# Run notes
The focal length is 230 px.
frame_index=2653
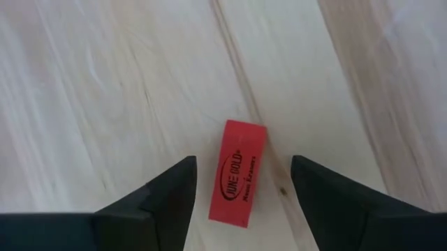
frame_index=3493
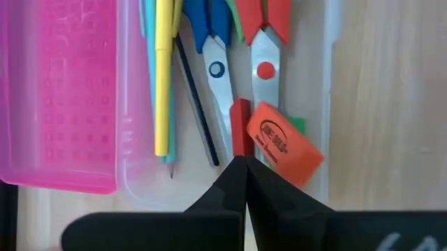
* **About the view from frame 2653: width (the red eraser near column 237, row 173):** 18 mm
